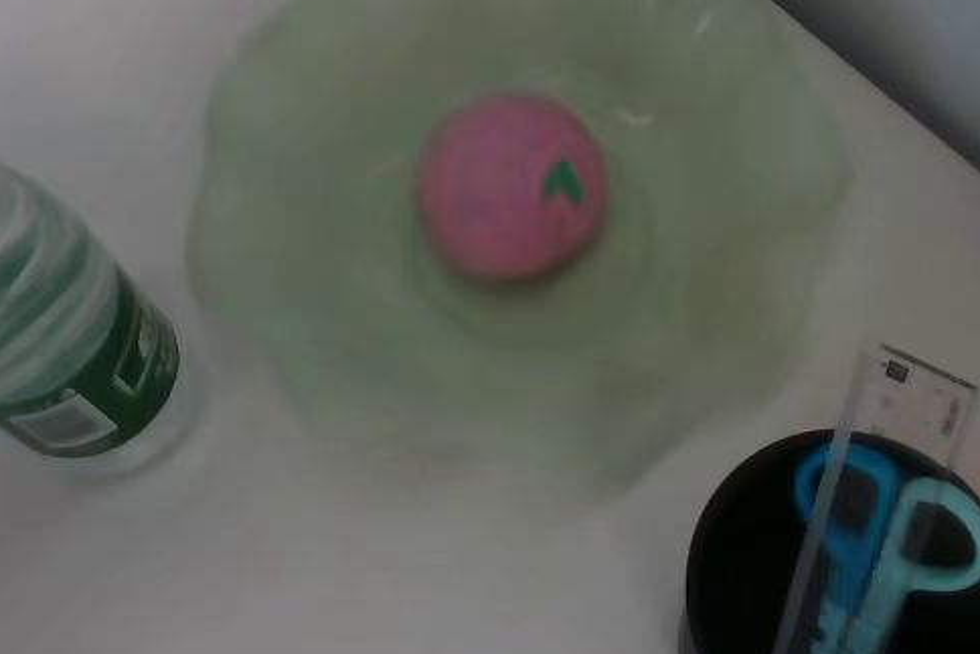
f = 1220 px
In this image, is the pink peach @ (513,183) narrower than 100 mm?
Yep

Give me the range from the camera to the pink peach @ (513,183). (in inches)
The depth is 16 in.

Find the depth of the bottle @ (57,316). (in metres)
I'd estimate 0.34 m.

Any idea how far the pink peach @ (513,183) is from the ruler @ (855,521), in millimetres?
roughly 162 mm

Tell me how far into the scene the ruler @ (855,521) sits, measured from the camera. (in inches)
About 13 in.

